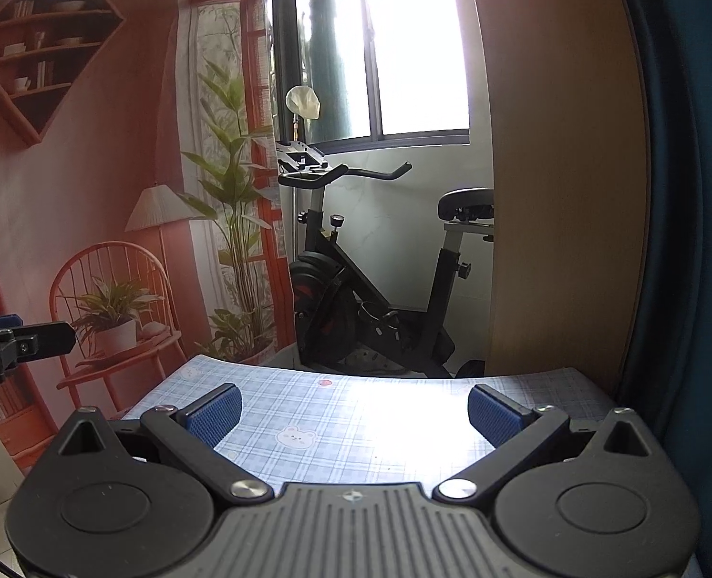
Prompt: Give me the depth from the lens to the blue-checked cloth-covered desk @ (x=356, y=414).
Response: 0.597 metres

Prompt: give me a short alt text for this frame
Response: Gripper over checked cloth, exercise bike behind

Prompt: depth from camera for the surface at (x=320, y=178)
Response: 1.068 metres

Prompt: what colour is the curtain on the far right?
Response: Dark teal blue

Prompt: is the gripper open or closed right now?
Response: It's open, with the two fingers wide apart.

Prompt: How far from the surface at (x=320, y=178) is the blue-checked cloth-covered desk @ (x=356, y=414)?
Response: 0.741 metres

